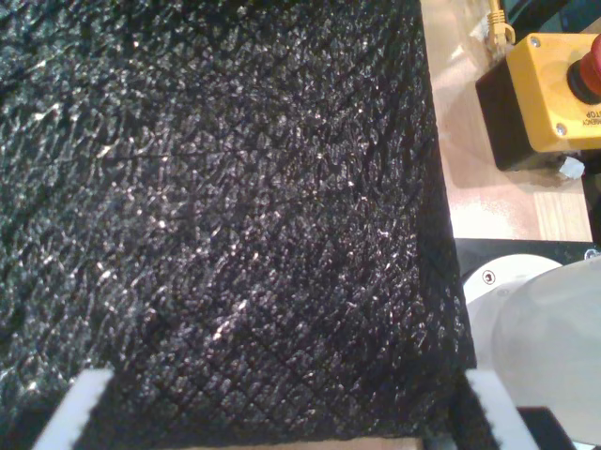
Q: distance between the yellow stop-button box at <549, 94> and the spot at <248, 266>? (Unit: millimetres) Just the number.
225

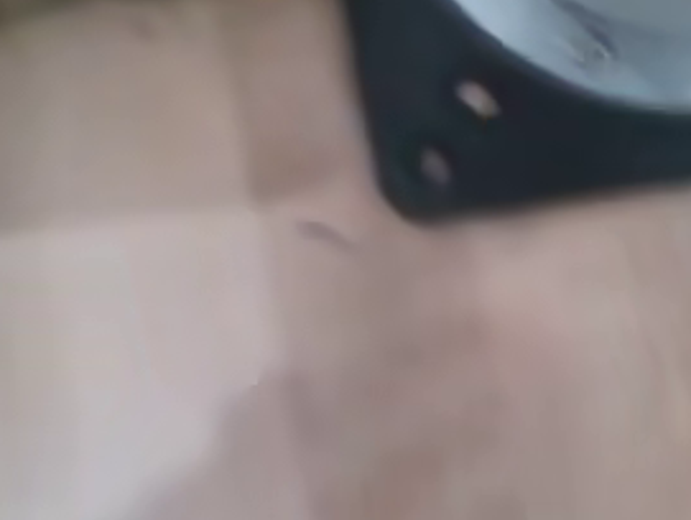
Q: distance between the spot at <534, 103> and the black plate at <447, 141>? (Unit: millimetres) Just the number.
20

